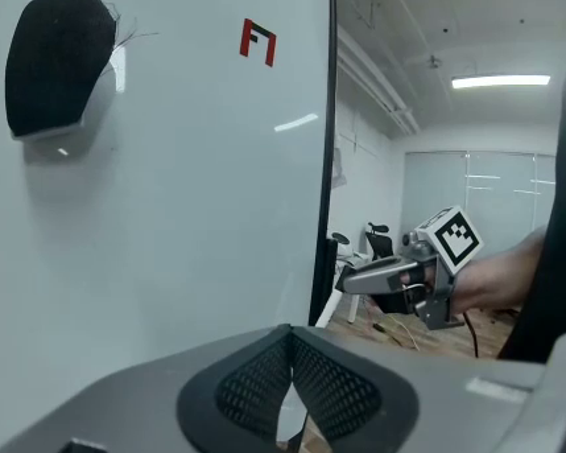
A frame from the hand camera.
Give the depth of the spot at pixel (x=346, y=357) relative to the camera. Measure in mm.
73 mm
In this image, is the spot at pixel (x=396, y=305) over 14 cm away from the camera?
yes
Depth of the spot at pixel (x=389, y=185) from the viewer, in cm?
342.1 cm
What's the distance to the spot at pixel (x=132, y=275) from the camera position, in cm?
14.7 cm
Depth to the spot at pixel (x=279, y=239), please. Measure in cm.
25.3 cm
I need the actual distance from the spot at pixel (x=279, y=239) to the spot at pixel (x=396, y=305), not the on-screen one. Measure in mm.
209 mm
